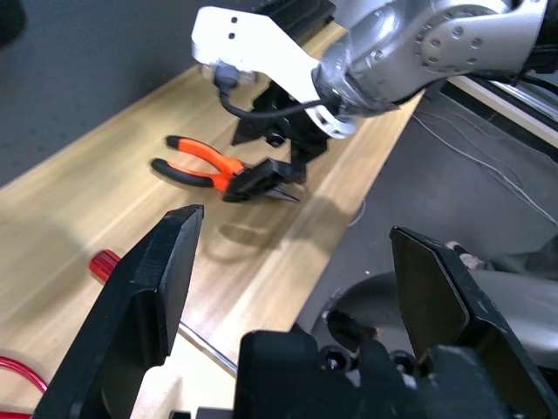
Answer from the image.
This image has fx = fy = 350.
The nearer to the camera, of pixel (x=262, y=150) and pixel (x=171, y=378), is pixel (x=171, y=378).
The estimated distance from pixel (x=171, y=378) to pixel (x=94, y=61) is 0.290 meters.
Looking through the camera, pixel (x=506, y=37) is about 0.181 meters away.
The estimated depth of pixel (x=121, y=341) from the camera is 0.072 meters.
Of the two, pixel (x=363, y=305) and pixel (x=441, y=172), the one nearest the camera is pixel (x=363, y=305).
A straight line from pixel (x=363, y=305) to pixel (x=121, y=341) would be 0.553 meters long.
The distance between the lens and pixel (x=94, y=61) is 0.317 meters.
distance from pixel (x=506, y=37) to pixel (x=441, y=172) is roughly 1.340 meters
